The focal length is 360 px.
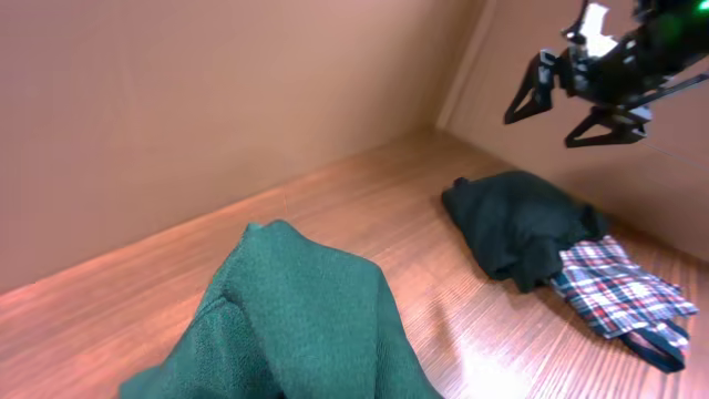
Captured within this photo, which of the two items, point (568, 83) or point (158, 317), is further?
point (158, 317)

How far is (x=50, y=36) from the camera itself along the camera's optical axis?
0.33m

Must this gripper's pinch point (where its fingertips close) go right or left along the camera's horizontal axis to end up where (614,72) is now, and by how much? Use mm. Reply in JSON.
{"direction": "right", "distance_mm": 254}

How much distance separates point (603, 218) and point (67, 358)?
774mm

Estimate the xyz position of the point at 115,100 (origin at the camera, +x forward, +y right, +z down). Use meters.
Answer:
(0.400, -0.269, -0.113)

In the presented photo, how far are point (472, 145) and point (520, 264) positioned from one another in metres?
0.47

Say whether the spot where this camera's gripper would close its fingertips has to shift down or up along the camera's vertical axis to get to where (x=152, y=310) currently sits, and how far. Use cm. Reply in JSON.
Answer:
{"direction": "down", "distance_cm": 10.3}

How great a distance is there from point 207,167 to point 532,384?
53.3cm

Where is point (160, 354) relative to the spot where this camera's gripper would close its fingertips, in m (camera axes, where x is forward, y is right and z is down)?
(0.308, -0.220, 0.140)

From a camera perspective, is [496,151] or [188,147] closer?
[188,147]

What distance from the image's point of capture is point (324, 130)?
690 mm

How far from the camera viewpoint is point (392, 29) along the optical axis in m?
0.67

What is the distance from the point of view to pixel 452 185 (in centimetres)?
77.7

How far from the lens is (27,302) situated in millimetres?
426

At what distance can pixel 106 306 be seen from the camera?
43.7cm

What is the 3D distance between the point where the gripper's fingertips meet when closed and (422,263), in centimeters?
50.1

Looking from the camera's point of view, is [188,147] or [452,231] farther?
[452,231]

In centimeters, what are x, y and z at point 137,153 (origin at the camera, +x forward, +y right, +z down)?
(45.3, -27.6, -6.0)

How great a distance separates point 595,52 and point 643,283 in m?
0.39

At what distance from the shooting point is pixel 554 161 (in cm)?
84.6

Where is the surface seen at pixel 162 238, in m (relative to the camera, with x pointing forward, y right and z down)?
(0.535, -0.289, 0.057)

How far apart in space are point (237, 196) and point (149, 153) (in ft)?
0.59

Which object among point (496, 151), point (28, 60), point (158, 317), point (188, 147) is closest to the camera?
point (28, 60)

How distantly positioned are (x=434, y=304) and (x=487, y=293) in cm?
9.4

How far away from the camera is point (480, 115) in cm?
93.2

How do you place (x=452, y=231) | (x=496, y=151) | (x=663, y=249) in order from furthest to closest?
(x=496, y=151) > (x=663, y=249) > (x=452, y=231)

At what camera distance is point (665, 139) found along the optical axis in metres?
0.69
